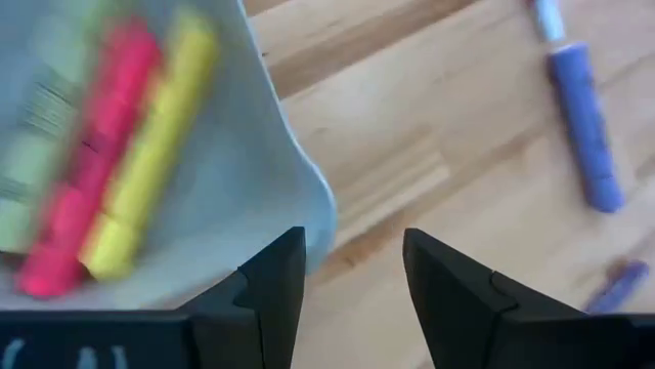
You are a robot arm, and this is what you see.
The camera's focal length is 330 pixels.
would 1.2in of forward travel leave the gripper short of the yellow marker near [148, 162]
Yes.
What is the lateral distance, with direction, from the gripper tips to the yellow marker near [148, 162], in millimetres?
left: 92
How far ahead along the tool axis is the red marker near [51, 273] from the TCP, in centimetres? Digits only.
2.4
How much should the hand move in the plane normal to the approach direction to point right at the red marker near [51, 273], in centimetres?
left: 13.1, down: 2.8
